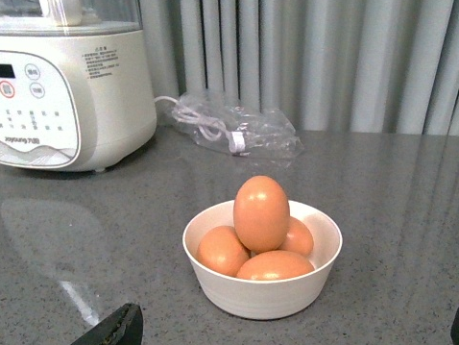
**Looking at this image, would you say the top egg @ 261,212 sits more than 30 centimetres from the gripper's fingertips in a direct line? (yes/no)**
no

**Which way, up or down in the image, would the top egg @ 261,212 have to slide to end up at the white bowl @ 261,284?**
down

